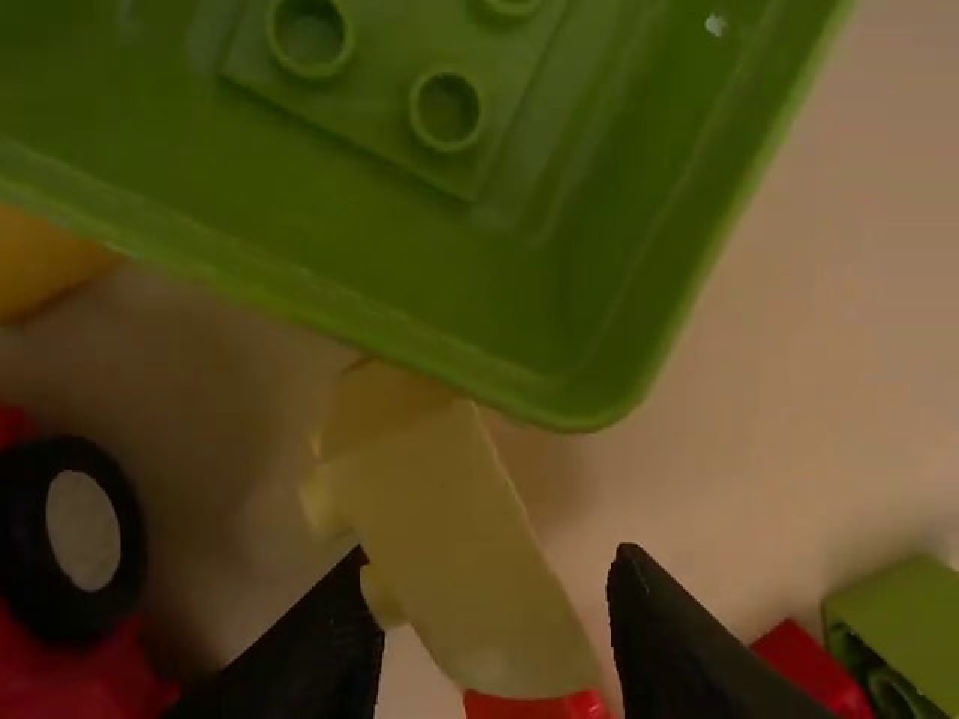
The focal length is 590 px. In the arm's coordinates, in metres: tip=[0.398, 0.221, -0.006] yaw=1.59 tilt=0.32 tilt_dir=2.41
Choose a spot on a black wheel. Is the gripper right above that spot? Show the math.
Black wheel: pixel (81, 534)
Spot straight below the gripper: (495, 577)
Error right in the picture ≈ -0.058 m
Error up in the picture ≈ 0.015 m
Picture right, in the arm's axes = (cos(yaw), sin(yaw)) = (cos(1.59), sin(1.59)) = (-0.019, 1.000)
Picture up, in the arm's axes = (-sin(yaw), cos(yaw)) = (-1.000, -0.019)
Move = error right * picture right + error up * picture up = -0.058 * (-0.019, 1.000) + 0.015 * (-1.000, -0.019) = (-0.014, -0.058) m
Goal = tip + move = (0.398, 0.221) + (-0.014, -0.058) = (0.384, 0.163) m
Length of the move = sqrt((-0.014)^2 + (-0.058)^2) = 0.060 m
Lined up (within 0.02 m)? 0.060 >= 0.02, so no
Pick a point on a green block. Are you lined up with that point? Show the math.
Green block: pixel (908, 622)
Spot straight below the gripper: (495, 577)
Error right in the picture ≈ 0.090 m
Error up in the picture ≈ -0.026 m
Picture right, in the arm's axes = (cos(yaw), sin(yaw)) = (cos(1.59), sin(1.59)) = (-0.019, 1.000)
Picture up, in the arm's axes = (-sin(yaw), cos(yaw)) = (-1.000, -0.019)
Move = error right * picture right + error up * picture up = 0.090 * (-0.019, 1.000) + (-0.026) * (-1.000, -0.019) = (0.024, 0.090) m
Goal = tip + move = (0.398, 0.221) + (0.024, 0.090) = (0.422, 0.311) m
Length of the move = sqrt(0.024^2 + 0.090^2) = 0.093 m
Lined up (within 0.02 m)? 0.093 >= 0.02, so no
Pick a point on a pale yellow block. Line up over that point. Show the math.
Pale yellow block: pixel (448, 539)
Spot straight below the gripper: (495, 577)
Error right in the picture ≈ -0.011 m
Error up in the picture ≈ 0.019 m
Picture right, in the arm's axes = (cos(yaw), sin(yaw)) = (cos(1.59), sin(1.59)) = (-0.019, 1.000)
Picture up, in the arm's axes = (-sin(yaw), cos(yaw)) = (-1.000, -0.019)
Move = error right * picture right + error up * picture up = -0.011 * (-0.019, 1.000) + 0.019 * (-1.000, -0.019) = (-0.019, -0.011) m
Goal = tip + move = (0.398, 0.221) + (-0.019, -0.011) = (0.379, 0.210) m
Length of the move = sqrt((-0.019)^2 + (-0.011)^2) = 0.022 m
Lined up to begin with (within 0.02 m)? 0.022 >= 0.02, so no
